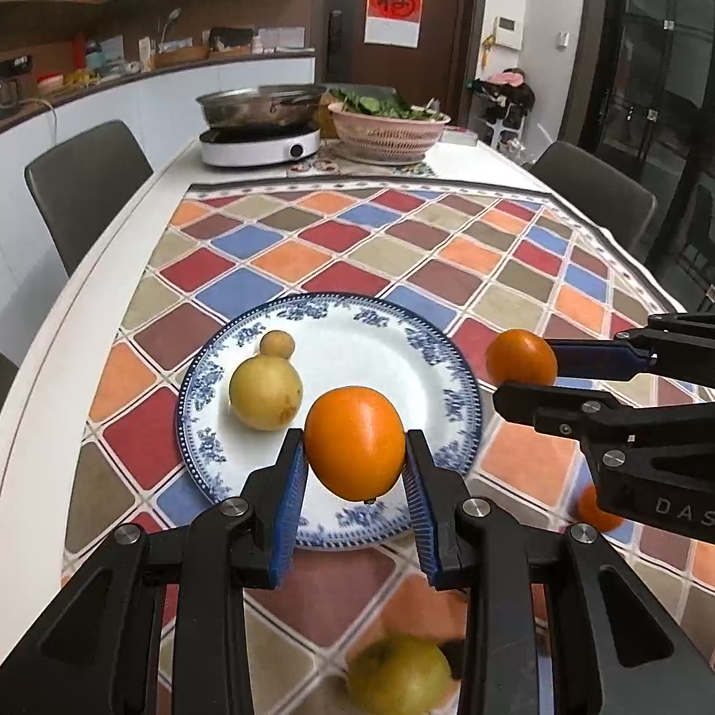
- object width the yellow round fruit at (265, 394): 4.6 centimeters
- camera proximity the smooth orange fruit at (356, 443) vs the yellow round fruit at (265, 394): the smooth orange fruit
- dist the hotpot cooker at (259, 144) to the chequered tablecloth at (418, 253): 37.5 centimeters
